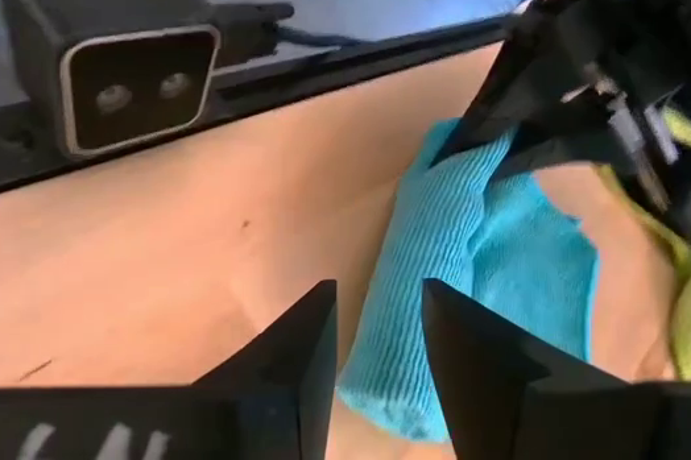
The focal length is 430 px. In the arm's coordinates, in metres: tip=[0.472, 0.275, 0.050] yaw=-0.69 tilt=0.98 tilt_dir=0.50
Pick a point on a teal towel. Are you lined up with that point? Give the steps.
Teal towel: pixel (501, 218)
Where the gripper would land if it went straight down: (299, 340)
Offset right in the picture ≈ 0.090 m
Offset up in the picture ≈ 0.064 m
Picture right, in the arm's axes = (cos(yaw), sin(yaw)) = (cos(-0.69), sin(-0.69)) = (0.771, -0.637)
Picture up, in the arm's axes = (-sin(yaw), cos(yaw)) = (0.637, 0.771)
Move = offset right * picture right + offset up * picture up = 0.090 * (0.771, -0.637) + 0.064 * (0.637, 0.771) = (0.110, -0.008) m
Goal = tip + move = (0.472, 0.275) + (0.110, -0.008) = (0.582, 0.267) m
Distance to move = sqrt(0.110^2 + (-0.008)^2) = 0.110 m
Lined up (within 0.02 m)? 0.110 >= 0.02, so no
